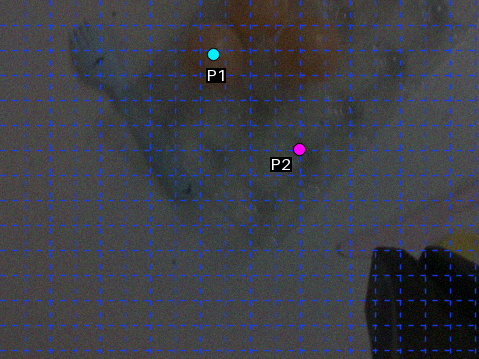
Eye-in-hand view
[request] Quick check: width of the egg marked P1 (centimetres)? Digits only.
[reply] 4.5
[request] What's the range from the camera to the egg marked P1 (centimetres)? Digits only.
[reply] 32.7
